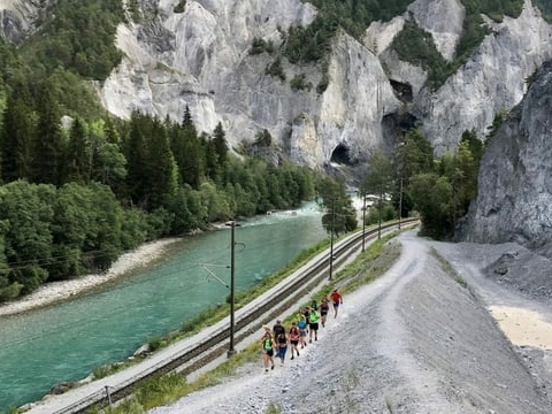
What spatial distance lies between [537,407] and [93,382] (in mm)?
17002

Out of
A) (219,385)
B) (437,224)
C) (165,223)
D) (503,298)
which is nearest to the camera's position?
(219,385)

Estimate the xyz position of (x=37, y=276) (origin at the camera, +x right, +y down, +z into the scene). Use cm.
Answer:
(-1790, 522, 4417)

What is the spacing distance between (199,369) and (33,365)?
9.07 metres

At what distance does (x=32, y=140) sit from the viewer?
192 feet

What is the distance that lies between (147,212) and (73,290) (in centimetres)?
2859

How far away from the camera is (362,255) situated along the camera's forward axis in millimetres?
52124

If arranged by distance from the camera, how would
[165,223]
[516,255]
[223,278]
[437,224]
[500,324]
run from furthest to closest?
[165,223] → [437,224] → [223,278] → [516,255] → [500,324]

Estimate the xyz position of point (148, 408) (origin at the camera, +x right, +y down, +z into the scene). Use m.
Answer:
(-4.12, 6.54, 19.11)

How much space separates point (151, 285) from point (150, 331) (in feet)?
39.5

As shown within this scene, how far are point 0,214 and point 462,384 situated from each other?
38.8 meters

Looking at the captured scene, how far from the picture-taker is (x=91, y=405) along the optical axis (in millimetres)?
21604

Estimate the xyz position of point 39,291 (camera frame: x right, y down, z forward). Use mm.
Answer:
(-17718, 6337, 44143)

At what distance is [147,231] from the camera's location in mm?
68635

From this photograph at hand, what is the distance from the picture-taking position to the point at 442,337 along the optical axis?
20.9 meters

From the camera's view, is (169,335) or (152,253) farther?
(152,253)

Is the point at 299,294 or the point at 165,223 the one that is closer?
the point at 299,294

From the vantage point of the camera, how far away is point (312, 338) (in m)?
23.6

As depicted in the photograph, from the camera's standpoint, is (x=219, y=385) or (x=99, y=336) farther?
(x=99, y=336)

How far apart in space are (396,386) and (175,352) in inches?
598

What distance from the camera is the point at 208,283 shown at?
155 ft

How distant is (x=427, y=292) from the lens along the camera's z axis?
27587 mm

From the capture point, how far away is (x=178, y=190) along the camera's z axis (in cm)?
7634
